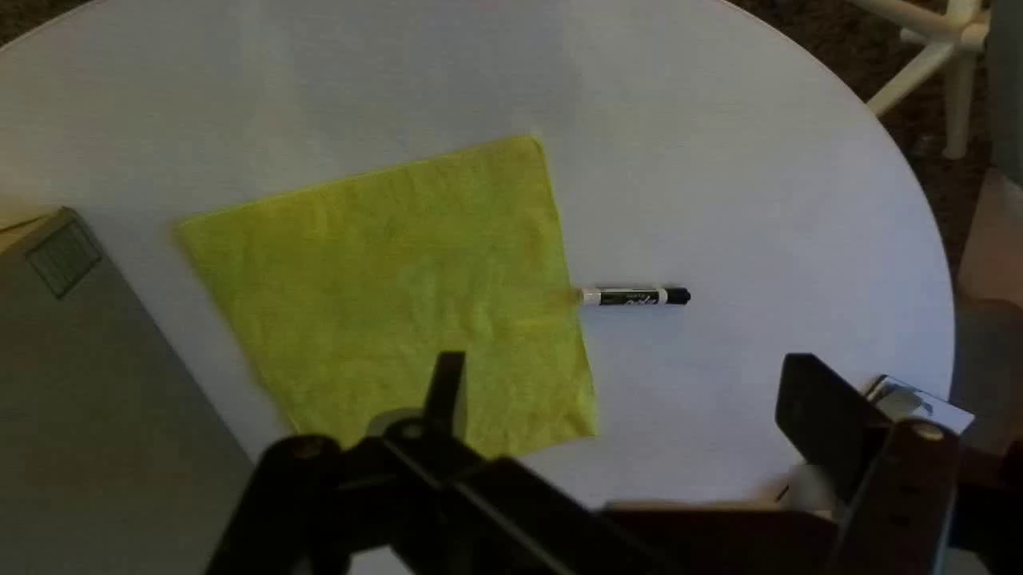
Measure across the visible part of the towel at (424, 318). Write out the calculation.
True size ~ 32.4 cm
Edge pixels: (249, 362), (570, 283)
Size in the image = sqrt((570 - 249)**2 + (362 - 283)**2) = 331 px
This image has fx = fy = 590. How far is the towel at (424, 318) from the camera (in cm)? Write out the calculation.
Depth = focal length * true size / size in the image = 590 * 32.4 / 331 = 57.8 cm
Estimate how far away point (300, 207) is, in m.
0.508
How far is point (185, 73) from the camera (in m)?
0.447
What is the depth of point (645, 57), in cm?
50.4
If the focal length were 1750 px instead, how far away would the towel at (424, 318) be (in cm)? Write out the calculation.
Depth = focal length * true size / size in the image = 1750 * 32.4 / 331 = 171.3 cm
